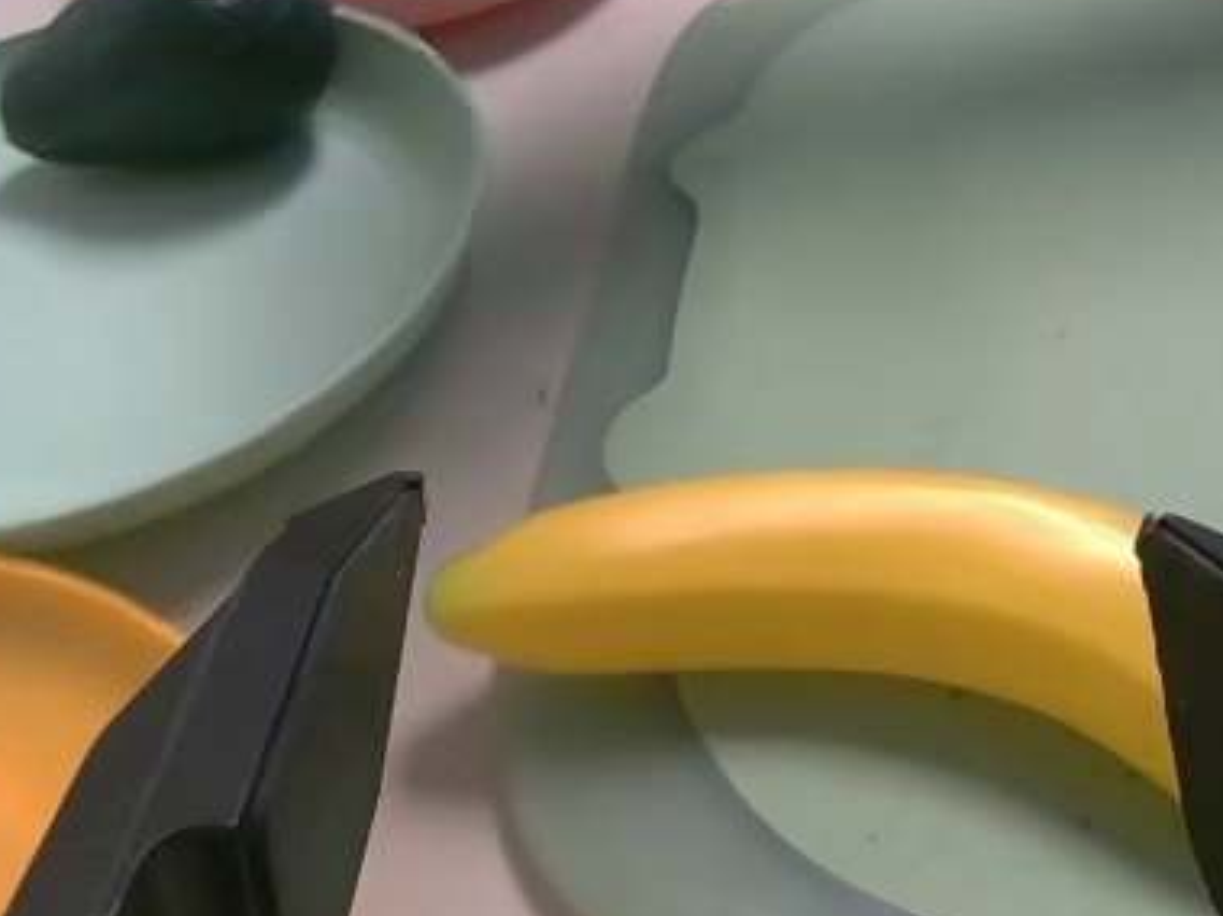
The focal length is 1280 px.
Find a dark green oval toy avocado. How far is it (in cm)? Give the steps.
Position in the image: (195, 56)
Edges: (27, 48), (333, 48)
Size in pixels = 333 − 27 = 306 px
True size ≈ 7.9 cm
Distance = focal length × true size ÷ size in pixels = 1280 × 7.9 ÷ 306 = 33.0 cm
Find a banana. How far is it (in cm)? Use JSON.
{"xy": [995, 588], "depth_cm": 20.7}
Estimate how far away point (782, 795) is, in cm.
21.7
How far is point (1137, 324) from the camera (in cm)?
28.7
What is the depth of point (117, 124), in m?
0.331
